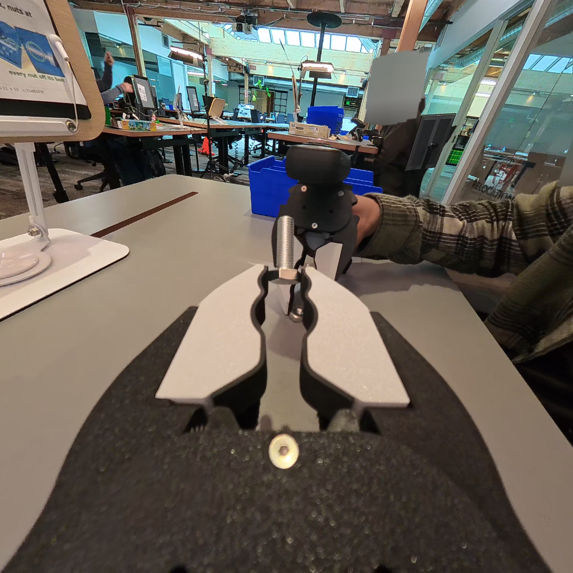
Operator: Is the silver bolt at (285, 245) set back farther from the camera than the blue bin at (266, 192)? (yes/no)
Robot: no
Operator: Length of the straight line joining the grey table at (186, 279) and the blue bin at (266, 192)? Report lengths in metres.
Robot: 0.294
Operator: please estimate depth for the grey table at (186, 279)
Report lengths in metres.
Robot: 0.324
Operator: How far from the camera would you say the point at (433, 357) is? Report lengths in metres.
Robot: 0.257
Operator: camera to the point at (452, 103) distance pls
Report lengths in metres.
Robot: 4.345
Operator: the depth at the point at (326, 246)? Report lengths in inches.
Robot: 10.4
